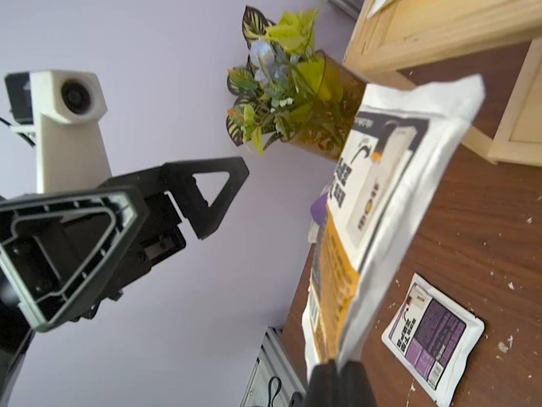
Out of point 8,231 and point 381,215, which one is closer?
point 381,215

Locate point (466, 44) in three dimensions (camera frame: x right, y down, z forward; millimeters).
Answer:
(111, -84, 170)

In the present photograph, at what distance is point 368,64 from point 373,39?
2.1 cm

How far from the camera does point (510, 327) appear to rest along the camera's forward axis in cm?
29.4

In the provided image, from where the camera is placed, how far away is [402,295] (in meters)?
0.439

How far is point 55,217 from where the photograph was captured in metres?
0.194

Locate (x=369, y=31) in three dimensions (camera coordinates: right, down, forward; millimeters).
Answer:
(87, -139, 273)

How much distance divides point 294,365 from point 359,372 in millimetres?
635

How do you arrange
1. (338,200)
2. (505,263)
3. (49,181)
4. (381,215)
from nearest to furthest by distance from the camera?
(381,215) < (338,200) < (49,181) < (505,263)

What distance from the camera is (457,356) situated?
0.331m

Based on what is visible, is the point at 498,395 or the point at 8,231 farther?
the point at 498,395

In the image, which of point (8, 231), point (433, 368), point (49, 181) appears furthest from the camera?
point (433, 368)

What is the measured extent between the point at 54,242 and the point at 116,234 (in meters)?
0.039

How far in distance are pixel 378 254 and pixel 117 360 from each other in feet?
2.627

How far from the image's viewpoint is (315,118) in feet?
1.837

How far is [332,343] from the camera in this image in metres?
0.091

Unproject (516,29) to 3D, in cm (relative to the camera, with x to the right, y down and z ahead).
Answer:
(11.8, -7.8, 14.0)

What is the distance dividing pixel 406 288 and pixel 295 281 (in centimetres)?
39.8

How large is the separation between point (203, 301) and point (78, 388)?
0.908 feet

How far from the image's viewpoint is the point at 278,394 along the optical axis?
2.218 feet

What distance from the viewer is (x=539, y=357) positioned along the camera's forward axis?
26.5cm

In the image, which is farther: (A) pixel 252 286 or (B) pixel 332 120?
(A) pixel 252 286

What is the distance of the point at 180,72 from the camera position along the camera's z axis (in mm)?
675
